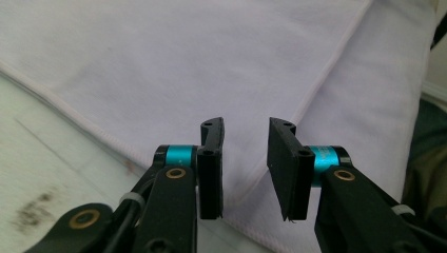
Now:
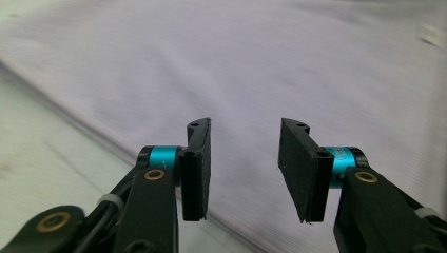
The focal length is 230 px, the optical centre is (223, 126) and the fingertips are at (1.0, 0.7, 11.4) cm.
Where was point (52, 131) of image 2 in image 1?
[23, 109]
